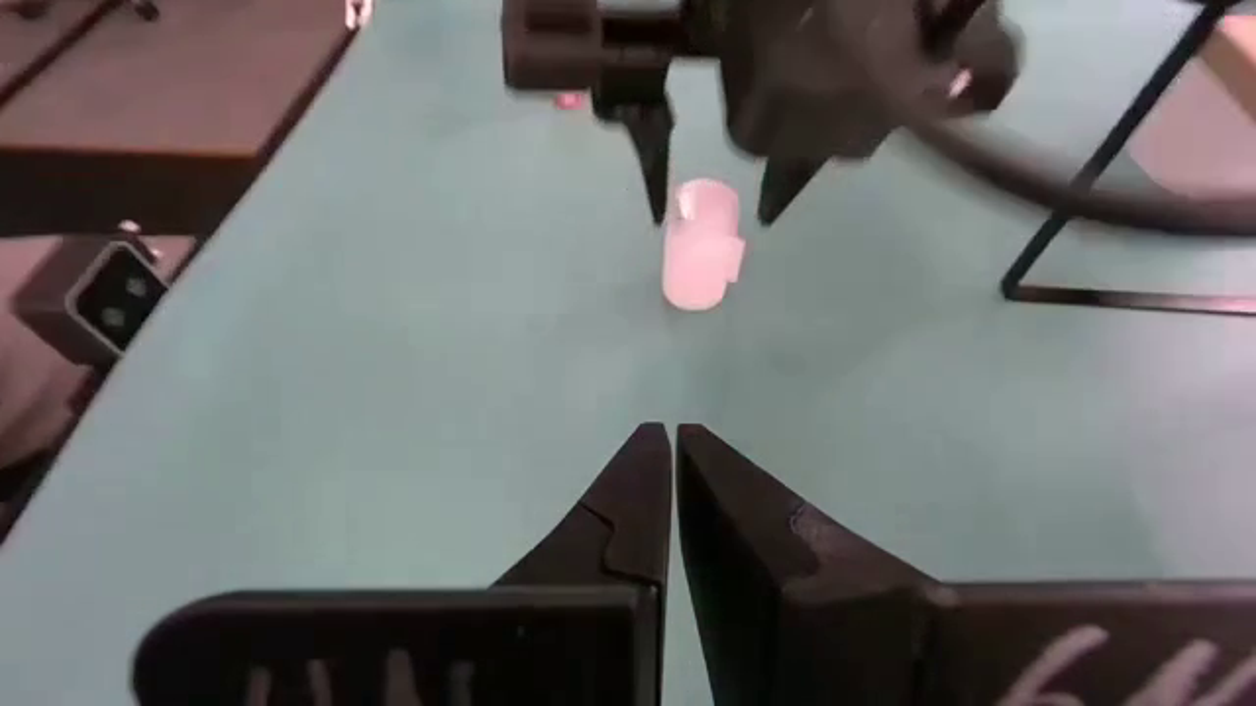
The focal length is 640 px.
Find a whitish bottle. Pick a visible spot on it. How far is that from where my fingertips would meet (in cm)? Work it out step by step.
Where the fingertips would meet: pixel (684, 461), depth ≈ 10.9 cm
Whitish bottle: pixel (701, 250), depth ≈ 29.0 cm
Forward = object depth - fingertip depth = 29.0 - 10.9 = 18.1 cm
Right of the fingertips ≈ 2.5 cm
Down from the fingertips ≈ -6.4 cm
Total distance = √(forward² + right² + down²) = √(18.1² + 2.5² + (-6.4)²) = 19.4 cm
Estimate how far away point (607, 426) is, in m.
0.285
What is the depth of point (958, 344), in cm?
31.5
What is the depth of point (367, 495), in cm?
26.4
